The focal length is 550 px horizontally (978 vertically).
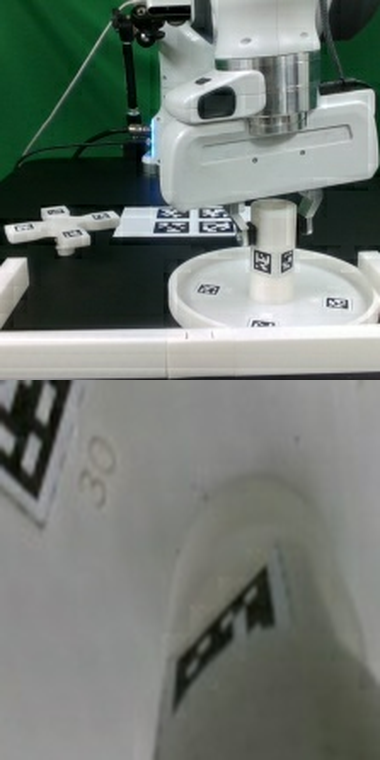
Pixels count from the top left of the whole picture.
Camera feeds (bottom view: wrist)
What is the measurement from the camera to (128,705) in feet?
0.465

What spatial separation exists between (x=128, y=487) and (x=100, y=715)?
0.034 m

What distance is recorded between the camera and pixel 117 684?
0.462 ft

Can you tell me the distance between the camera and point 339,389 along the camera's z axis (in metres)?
0.127

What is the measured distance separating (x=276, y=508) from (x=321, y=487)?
0.013 metres

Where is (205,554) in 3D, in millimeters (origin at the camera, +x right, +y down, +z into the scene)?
(3, -2, 122)

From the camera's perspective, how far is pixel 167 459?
0.131 metres

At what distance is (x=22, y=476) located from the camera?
133mm

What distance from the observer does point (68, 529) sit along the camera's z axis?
0.135 metres

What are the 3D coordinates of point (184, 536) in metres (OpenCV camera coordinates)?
(-0.001, -0.004, 0.134)

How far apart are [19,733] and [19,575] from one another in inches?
0.92

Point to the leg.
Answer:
(276, 740)

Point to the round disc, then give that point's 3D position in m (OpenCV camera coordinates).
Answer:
(170, 389), at (-0.004, -0.023, 0.128)

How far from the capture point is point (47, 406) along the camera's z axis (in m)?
0.130

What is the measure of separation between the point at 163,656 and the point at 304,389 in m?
0.050

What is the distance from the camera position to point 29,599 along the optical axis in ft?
0.452
